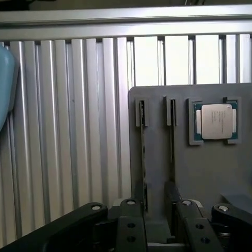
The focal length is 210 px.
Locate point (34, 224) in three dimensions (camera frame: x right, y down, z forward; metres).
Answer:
(-0.122, 0.133, 0.281)

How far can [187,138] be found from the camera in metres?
0.259

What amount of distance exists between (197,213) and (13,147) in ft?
0.862

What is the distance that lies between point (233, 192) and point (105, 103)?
20.2cm

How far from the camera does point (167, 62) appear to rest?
26.5cm

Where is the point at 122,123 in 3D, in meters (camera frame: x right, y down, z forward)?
(-0.005, -0.004, 0.270)

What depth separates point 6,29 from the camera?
0.276 metres

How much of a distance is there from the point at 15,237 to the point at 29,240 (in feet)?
0.846

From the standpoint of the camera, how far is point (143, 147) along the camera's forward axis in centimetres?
25.4

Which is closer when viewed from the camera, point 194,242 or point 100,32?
point 194,242

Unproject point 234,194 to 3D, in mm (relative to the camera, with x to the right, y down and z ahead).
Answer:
(140, 90, 258)

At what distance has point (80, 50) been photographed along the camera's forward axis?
27.1cm

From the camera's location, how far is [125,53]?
0.268 meters

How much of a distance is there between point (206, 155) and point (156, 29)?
0.175 m

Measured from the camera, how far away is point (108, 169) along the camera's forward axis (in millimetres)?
274

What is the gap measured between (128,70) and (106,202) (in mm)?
177

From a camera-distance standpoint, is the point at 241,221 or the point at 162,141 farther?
the point at 162,141

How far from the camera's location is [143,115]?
24.3 cm

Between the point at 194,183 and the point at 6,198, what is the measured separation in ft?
0.824

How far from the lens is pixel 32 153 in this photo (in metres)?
0.279

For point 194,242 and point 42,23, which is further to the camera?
point 42,23
